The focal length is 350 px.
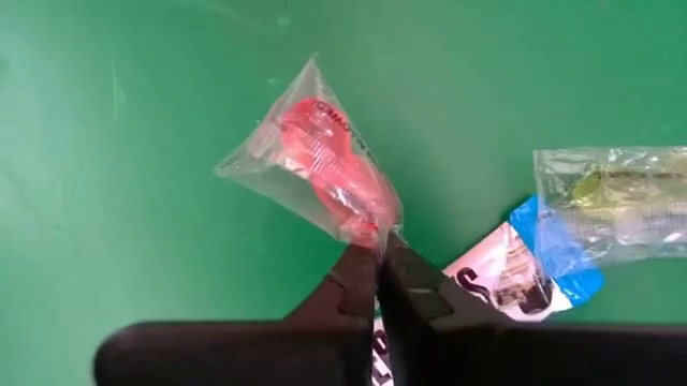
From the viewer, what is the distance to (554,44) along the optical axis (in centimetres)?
10.8

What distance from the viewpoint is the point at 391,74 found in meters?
0.115

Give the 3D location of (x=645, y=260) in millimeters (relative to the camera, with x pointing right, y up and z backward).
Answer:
(91, -21, -103)

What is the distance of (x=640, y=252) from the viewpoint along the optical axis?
0.101m

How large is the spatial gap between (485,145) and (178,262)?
11.3cm

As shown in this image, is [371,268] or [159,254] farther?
[159,254]

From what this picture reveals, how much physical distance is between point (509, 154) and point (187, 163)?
109 mm

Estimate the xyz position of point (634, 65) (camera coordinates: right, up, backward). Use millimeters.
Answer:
(89, 38, -105)

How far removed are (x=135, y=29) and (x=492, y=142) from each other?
132 mm

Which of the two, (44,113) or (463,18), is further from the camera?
(44,113)

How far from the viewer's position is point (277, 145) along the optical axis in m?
0.113

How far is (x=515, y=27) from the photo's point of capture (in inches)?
4.31

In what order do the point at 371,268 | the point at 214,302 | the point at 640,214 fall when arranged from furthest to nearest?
the point at 214,302 → the point at 640,214 → the point at 371,268

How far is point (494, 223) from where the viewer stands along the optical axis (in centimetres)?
11.0

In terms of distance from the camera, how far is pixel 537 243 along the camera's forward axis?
0.104 meters

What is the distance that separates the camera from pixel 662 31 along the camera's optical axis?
0.104 metres

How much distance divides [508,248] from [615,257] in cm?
3.2
